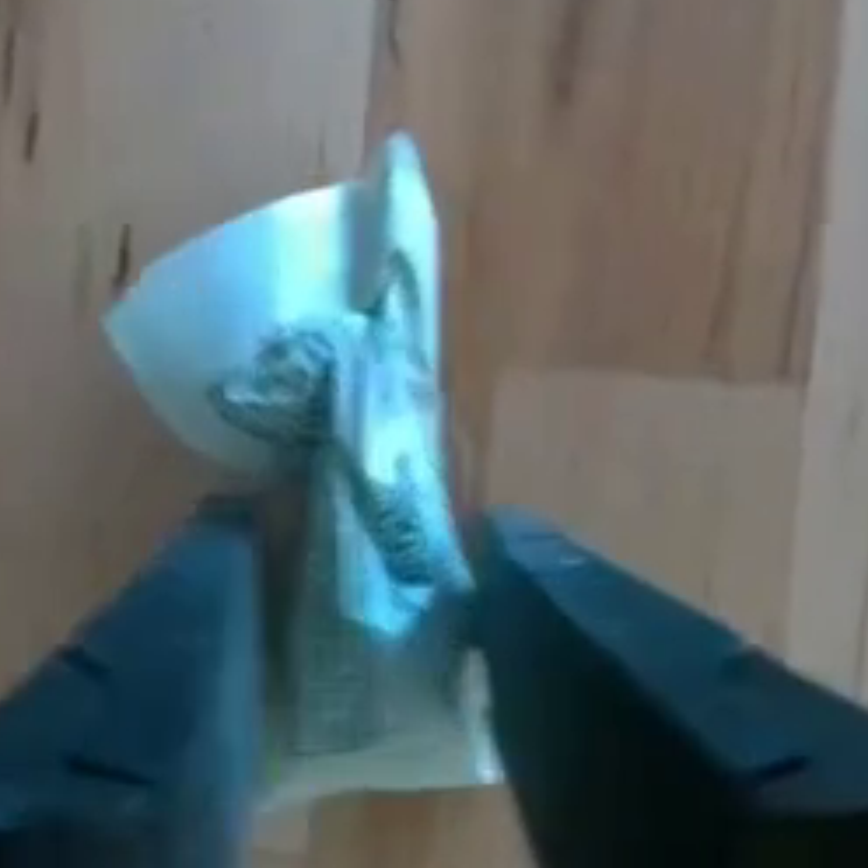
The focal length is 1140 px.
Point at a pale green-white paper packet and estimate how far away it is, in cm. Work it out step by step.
Pixel: (271, 327)
Edges: (264, 209), (331, 793)
Apparent size = √((331 − 264)² + (793 − 209)²) = 588 px
True size ≈ 5.0 cm
Distance = focal length × true size / apparent size = 1140 × 5.0 / 588 = 9.7 cm
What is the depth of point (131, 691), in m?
0.069
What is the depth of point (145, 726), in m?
0.065
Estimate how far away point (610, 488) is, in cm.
10.6
